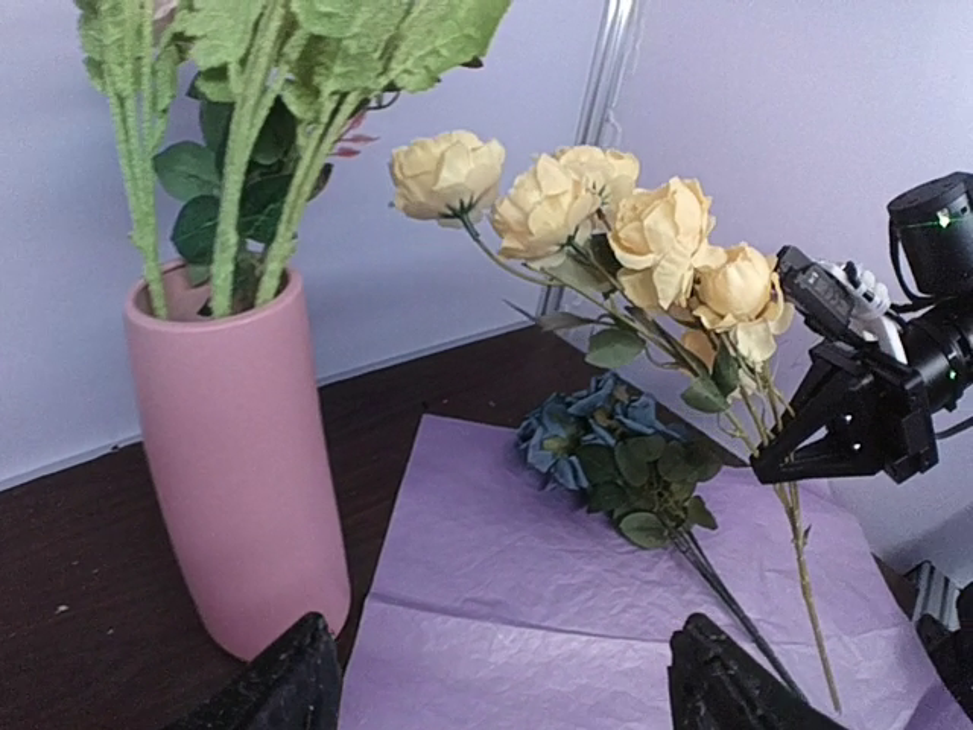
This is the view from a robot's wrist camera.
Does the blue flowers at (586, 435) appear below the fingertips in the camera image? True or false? false
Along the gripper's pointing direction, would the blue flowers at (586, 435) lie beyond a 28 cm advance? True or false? true
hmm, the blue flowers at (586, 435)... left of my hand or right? right
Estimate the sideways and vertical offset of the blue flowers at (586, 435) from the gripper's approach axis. 8.1 cm right, 16.7 cm down
